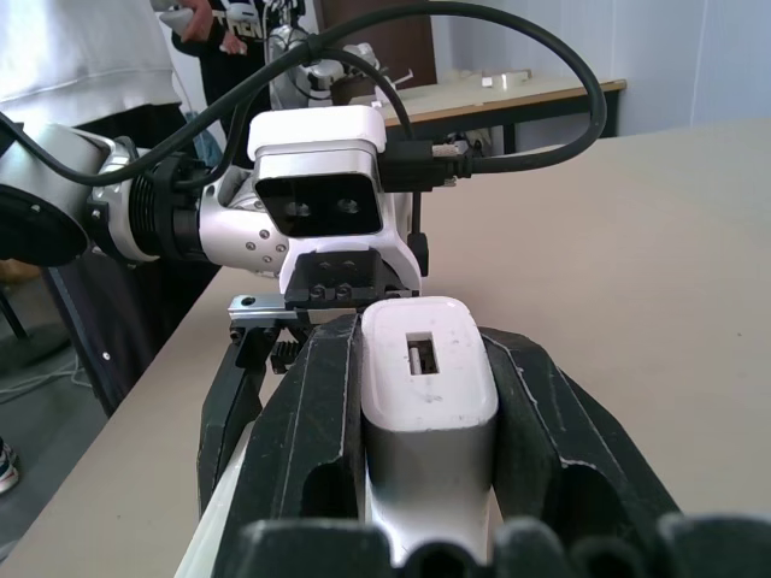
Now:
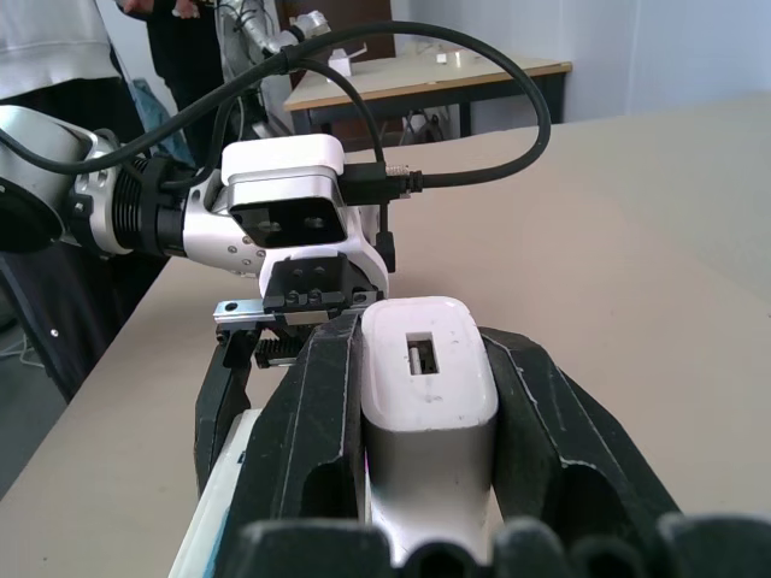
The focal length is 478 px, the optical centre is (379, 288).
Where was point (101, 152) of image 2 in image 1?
[118, 157]
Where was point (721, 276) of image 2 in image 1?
out of view
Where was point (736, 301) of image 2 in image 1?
out of view
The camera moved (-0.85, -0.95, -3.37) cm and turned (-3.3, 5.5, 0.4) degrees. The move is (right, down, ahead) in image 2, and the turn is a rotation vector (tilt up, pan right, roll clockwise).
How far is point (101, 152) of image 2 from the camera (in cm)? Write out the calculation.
Same point in image 1: (118, 157)
Lens distortion: small
Without the rotation = (118, 157) rotated by (3.3, -5.5, -0.4) degrees = (48, 120)
Shift in x = 48 - 101 = -53 px
Pixels from centre = 48 - 379 = -331 px
Depth = (focal length * move right - pixels from centre * move ahead) / shift = (478 * (-0.85) - (-331) * (-3.37)) / (-53) = (-406.3 - 1115.47) / (-53) = -1521.77 / (-53) = 28.7 cm
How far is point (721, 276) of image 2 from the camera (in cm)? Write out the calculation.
Same point in image 1: out of view, so can't triangulate
Estimated depth ~ 31.4 cm
